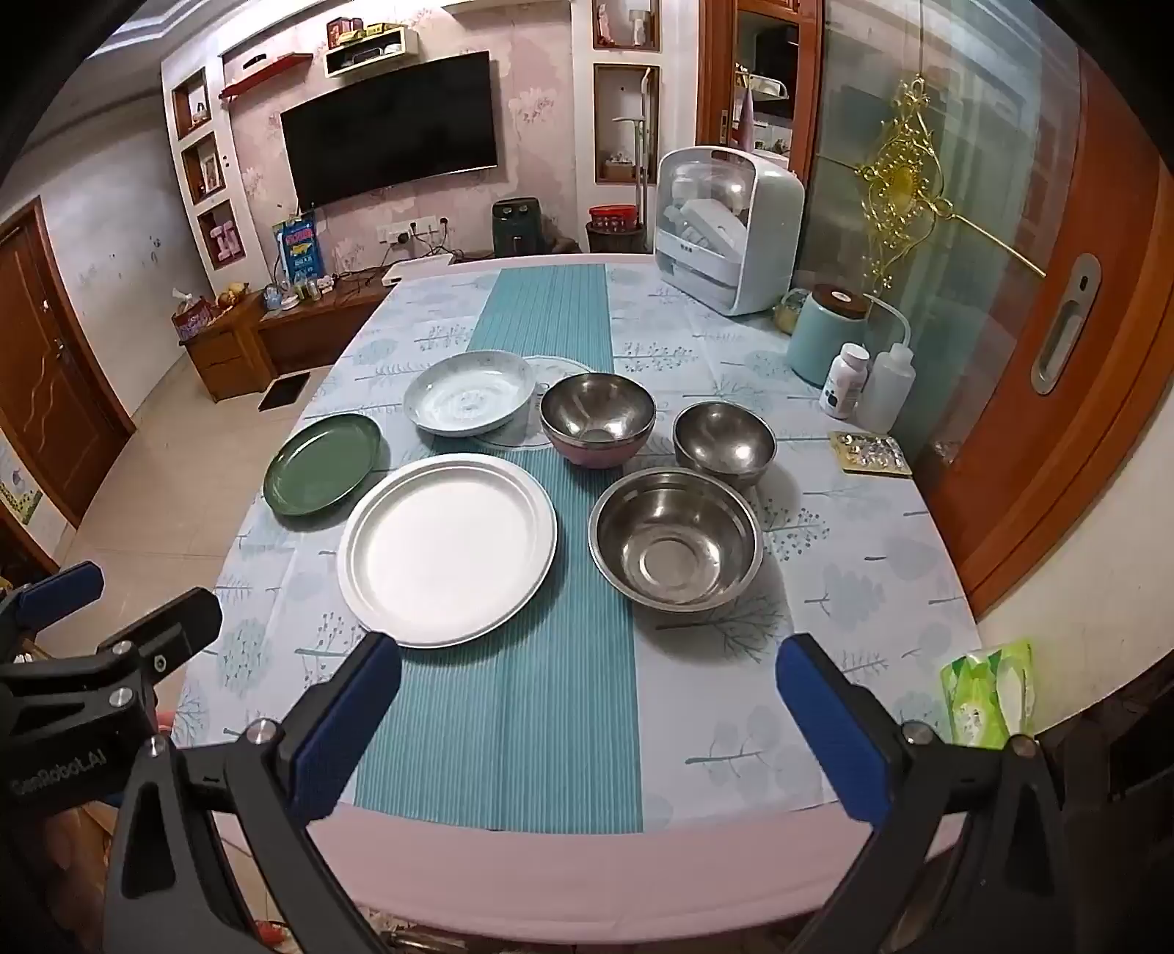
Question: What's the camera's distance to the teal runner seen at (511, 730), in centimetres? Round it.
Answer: Around 32 centimetres.

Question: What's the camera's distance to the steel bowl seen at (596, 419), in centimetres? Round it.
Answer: Around 49 centimetres.

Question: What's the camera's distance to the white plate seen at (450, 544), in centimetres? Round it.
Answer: Around 43 centimetres.

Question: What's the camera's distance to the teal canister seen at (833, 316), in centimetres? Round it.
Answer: Around 51 centimetres.

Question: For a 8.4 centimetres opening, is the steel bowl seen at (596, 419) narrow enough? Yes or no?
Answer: No.

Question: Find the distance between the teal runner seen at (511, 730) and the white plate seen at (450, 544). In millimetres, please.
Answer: roughly 192 millimetres

